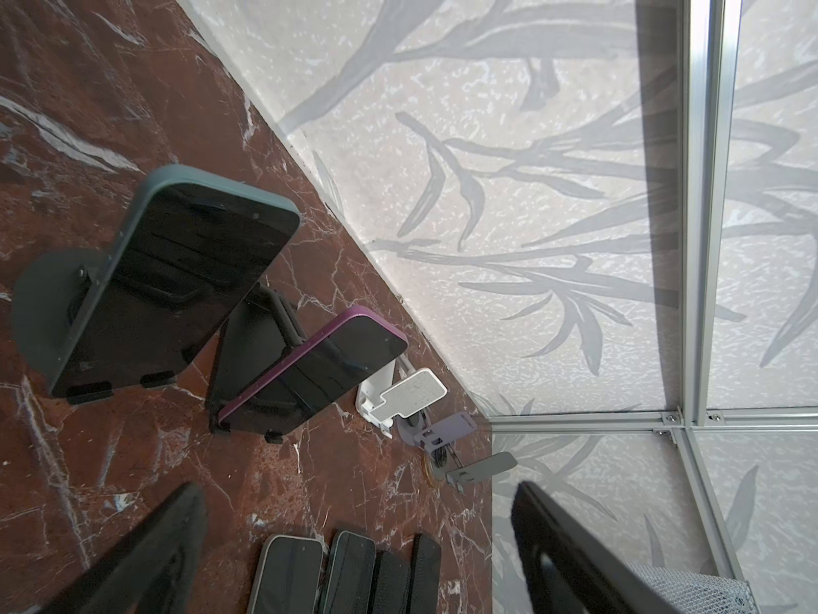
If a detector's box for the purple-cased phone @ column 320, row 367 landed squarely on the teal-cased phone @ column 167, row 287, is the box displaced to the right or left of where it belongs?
left
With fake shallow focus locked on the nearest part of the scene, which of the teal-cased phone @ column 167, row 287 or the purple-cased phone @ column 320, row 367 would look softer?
the purple-cased phone
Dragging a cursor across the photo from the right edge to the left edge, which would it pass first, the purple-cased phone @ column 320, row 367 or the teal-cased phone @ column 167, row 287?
the purple-cased phone
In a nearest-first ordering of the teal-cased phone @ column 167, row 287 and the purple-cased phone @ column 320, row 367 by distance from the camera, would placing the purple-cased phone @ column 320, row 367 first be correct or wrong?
wrong
